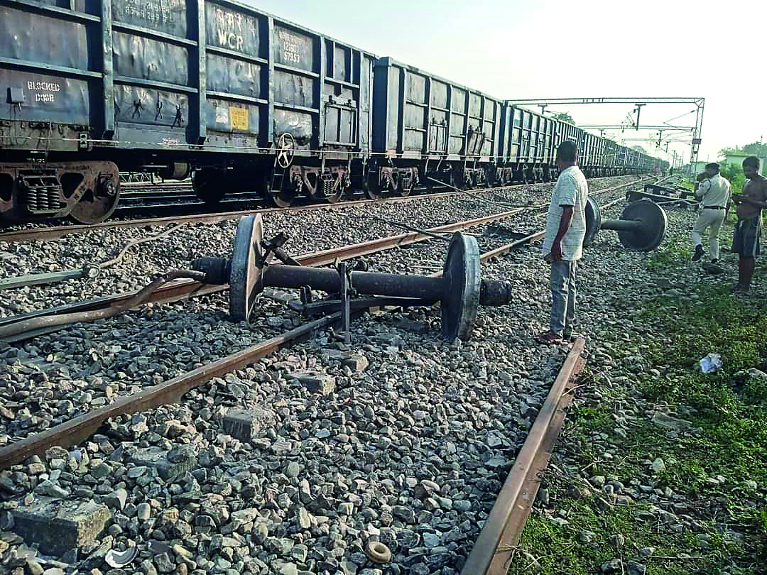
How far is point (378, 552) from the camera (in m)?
2.387
